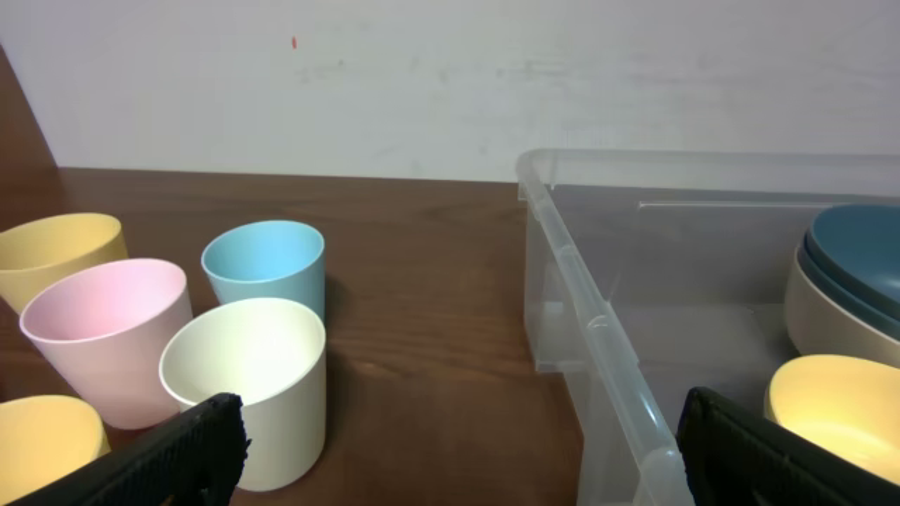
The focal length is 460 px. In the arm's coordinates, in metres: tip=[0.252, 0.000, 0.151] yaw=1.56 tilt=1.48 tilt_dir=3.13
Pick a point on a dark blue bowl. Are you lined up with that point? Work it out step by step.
Dark blue bowl: pixel (854, 231)
Spot straight below the gripper: below the picture
Error right in the picture ≈ 0.296 m
Error up in the picture ≈ 0.226 m
Picture right, in the arm's axes = (cos(yaw), sin(yaw)) = (cos(1.56), sin(1.56)) = (0.011, 1.000)
Picture up, in the arm's axes = (-sin(yaw), cos(yaw)) = (-1.000, 0.011)
Move = error right × picture right + error up × picture up = 0.296 × (0.011, 1.000) + 0.226 × (-1.000, 0.011) = (-0.223, 0.298) m
New position = tip + move = (0.252, 0.000) + (-0.223, 0.298) = (0.029, 0.298) m
Distance to move = √((-0.223)² + 0.298²) = 0.372 m
Lined up (within 0.02 m)? 0.372 ≥ 0.02, so no
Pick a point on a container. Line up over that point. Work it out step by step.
Container: pixel (667, 231)
Spot straight below the gripper: below the picture
Error right in the picture ≈ 0.171 m
Error up in the picture ≈ 0.249 m
Picture right, in the arm's axes = (cos(yaw), sin(yaw)) = (cos(1.56), sin(1.56)) = (0.011, 1.000)
Picture up, in the arm's axes = (-sin(yaw), cos(yaw)) = (-1.000, 0.011)
Move = error right × picture right + error up × picture up = 0.171 × (0.011, 1.000) + 0.249 × (-1.000, 0.011) = (-0.247, 0.174) m
New position = tip + move = (0.252, 0.000) + (-0.247, 0.174) = (0.005, 0.174) m
Distance to move = √((-0.247)² + 0.174²) = 0.302 m
Lined up before the move (within 0.02 m)? 0.302 ≥ 0.02, so no
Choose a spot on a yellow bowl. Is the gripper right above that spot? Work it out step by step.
Yellow bowl: pixel (833, 395)
Spot straight below the gripper: below the picture
Error right in the picture ≈ 0.222 m
Error up in the picture ≈ 0.113 m
Picture right, in the arm's axes = (cos(yaw), sin(yaw)) = (cos(1.56), sin(1.56)) = (0.011, 1.000)
Picture up, in the arm's axes = (-sin(yaw), cos(yaw)) = (-1.000, 0.011)
Move = error right × picture right + error up × picture up = 0.222 × (0.011, 1.000) + 0.113 × (-1.000, 0.011) = (-0.111, 0.223) m
New position = tip + move = (0.252, 0.000) + (-0.111, 0.223) = (0.141, 0.223) m
Distance to move = √((-0.111)² + 0.223²) = 0.249 m
Lined up (within 0.02 m)? 0.249 ≥ 0.02, so no
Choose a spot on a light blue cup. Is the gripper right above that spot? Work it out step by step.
Light blue cup: pixel (263, 259)
Spot straight below the gripper: below the picture
Error right in the picture ≈ -0.134 m
Error up in the picture ≈ 0.222 m
Picture right, in the arm's axes = (cos(yaw), sin(yaw)) = (cos(1.56), sin(1.56)) = (0.011, 1.000)
Picture up, in the arm's axes = (-sin(yaw), cos(yaw)) = (-1.000, 0.011)
Move = error right × picture right + error up × picture up = -0.134 × (0.011, 1.000) + 0.222 × (-1.000, 0.011) = (-0.223, -0.132) m
New position = tip + move = (0.252, 0.000) + (-0.223, -0.132) = (0.029, -0.132) m
Distance to move = √((-0.223)² + (-0.132)²) = 0.259 m
Lined up (within 0.02 m)? 0.259 ≥ 0.02, so no
